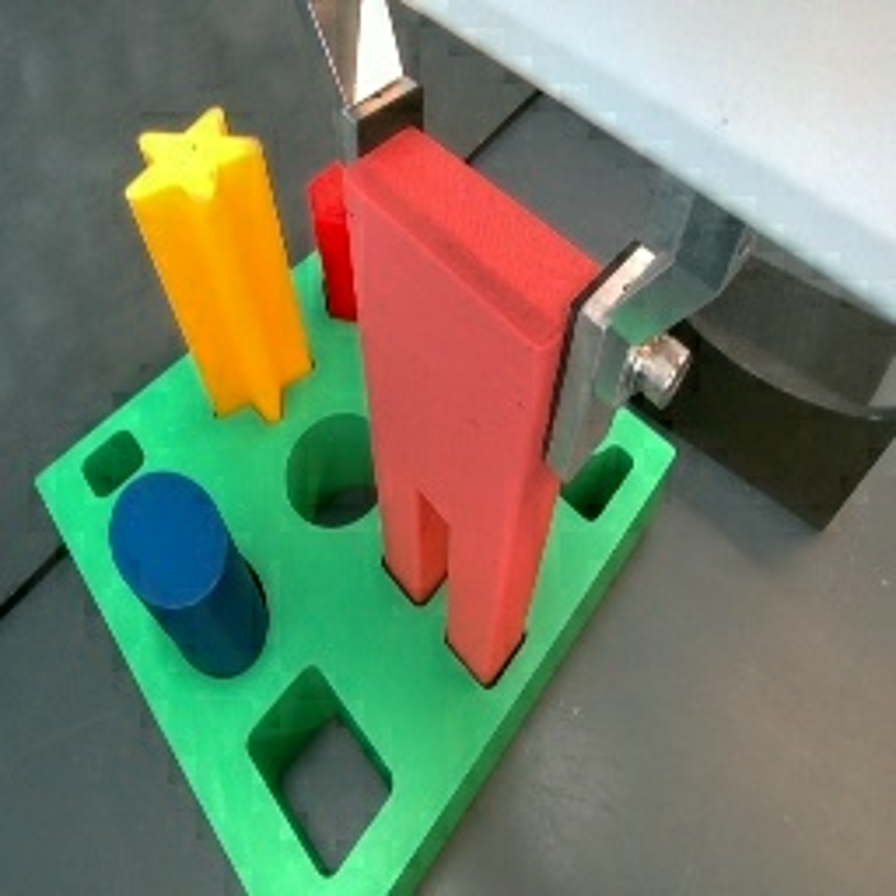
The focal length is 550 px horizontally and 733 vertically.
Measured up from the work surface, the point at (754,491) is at 0 mm.
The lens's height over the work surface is 267 mm.
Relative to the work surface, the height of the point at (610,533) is 50 mm.
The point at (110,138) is 101 mm above the work surface.
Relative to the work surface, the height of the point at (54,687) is 0 mm.
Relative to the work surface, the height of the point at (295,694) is 41 mm.
